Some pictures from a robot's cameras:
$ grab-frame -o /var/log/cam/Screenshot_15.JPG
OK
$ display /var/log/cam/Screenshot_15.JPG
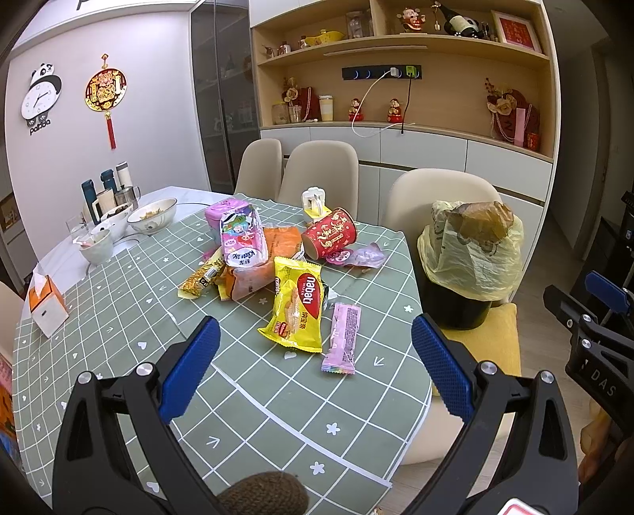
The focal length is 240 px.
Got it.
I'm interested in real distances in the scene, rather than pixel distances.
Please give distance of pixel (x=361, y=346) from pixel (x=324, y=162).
About 969 mm.
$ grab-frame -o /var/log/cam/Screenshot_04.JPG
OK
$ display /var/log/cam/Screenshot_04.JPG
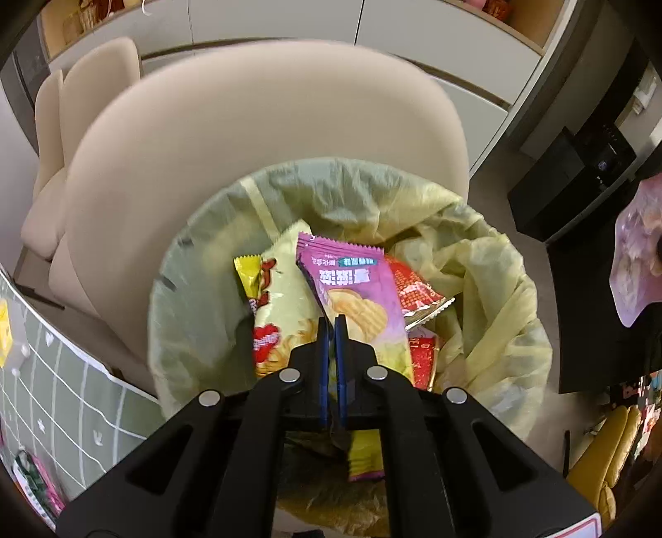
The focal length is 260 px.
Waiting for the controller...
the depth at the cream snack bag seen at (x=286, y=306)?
About 137 mm.
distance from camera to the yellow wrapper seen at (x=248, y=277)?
About 170 mm.
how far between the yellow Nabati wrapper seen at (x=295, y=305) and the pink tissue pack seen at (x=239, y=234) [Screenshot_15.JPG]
About 148 mm.
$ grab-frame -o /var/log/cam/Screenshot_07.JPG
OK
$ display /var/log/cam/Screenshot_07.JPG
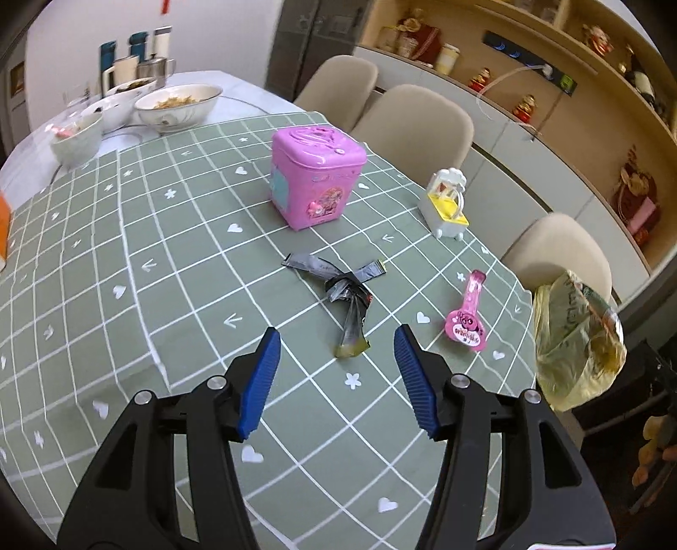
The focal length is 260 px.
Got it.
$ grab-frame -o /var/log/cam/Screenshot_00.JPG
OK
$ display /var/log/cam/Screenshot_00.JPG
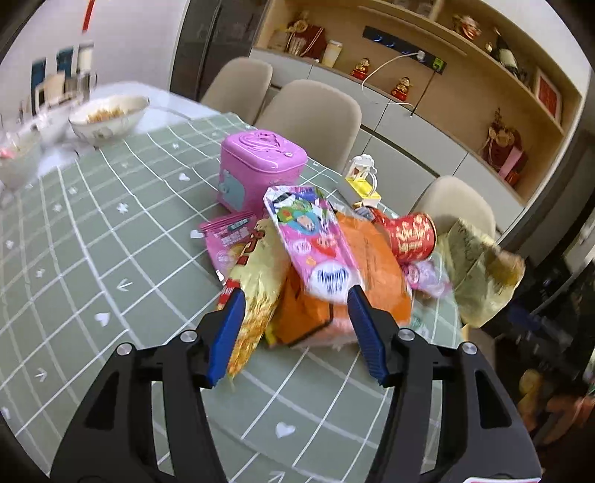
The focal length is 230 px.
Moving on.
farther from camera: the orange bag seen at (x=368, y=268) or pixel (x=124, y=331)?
The orange bag seen at (x=368, y=268).
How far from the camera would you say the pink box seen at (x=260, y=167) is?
About 209 mm.
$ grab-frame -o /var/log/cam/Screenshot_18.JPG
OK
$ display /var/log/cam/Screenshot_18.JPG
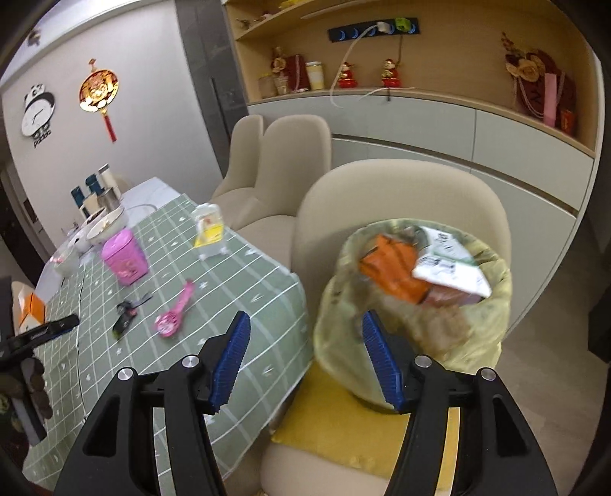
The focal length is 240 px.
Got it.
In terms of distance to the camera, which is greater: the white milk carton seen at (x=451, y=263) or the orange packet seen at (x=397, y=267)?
The orange packet.
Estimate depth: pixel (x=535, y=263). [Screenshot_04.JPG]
About 1198 mm.
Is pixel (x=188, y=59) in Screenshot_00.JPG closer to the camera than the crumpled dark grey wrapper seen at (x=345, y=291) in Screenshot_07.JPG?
Nope.
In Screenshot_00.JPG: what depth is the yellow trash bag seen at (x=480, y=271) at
About 346 mm.
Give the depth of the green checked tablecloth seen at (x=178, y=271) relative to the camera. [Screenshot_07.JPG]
About 208 mm.
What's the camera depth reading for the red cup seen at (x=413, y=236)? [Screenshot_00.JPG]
About 260 mm.
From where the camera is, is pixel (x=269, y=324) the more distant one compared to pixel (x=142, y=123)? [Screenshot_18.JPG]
Nope.
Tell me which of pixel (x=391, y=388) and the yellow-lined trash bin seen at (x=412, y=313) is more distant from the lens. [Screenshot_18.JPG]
The yellow-lined trash bin seen at (x=412, y=313).
